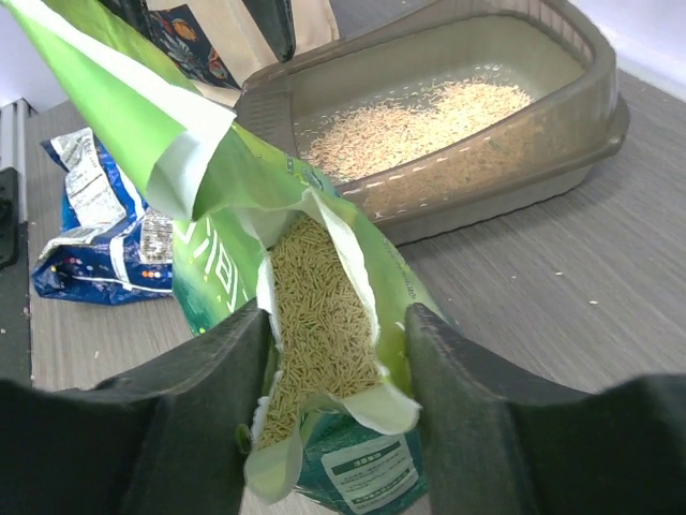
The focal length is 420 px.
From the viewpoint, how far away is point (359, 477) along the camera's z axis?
0.226 meters

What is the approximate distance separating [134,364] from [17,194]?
366 mm

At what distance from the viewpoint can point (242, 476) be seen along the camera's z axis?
116mm

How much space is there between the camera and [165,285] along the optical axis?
0.414m

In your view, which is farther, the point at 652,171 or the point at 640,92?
the point at 640,92

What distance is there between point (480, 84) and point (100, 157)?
45.3 centimetres

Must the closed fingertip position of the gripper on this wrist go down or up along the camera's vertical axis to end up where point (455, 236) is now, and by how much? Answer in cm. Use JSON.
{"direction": "up", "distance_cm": 3.7}

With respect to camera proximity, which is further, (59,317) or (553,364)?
(59,317)

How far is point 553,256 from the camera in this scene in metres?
0.361

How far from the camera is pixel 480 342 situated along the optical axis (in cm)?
33.4

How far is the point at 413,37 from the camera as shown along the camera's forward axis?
1.549ft

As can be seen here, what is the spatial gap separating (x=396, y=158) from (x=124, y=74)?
0.347m

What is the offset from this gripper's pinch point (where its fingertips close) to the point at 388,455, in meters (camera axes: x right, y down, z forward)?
(0.026, 0.088, 0.073)

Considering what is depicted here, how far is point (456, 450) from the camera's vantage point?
86mm

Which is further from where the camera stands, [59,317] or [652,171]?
[59,317]

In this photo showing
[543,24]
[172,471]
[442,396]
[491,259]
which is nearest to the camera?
[172,471]

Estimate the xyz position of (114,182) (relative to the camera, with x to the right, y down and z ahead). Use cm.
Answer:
(-26.3, -8.5, 47.6)

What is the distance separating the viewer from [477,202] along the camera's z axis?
0.337m

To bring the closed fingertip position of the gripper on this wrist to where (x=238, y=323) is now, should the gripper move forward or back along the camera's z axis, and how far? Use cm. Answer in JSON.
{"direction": "back", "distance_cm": 3.2}

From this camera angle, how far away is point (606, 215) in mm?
372

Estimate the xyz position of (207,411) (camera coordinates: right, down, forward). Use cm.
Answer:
(-2.8, 3.1, 8.5)

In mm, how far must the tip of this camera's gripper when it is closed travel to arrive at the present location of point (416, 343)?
34

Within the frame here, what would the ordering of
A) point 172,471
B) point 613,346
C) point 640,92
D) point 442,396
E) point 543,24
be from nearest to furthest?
point 172,471, point 442,396, point 613,346, point 543,24, point 640,92

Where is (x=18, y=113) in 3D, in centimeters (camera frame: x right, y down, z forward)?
(-56.3, -24.8, 71.7)

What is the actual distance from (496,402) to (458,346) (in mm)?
36

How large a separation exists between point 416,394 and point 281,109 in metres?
0.372

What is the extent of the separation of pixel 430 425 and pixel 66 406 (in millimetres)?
89
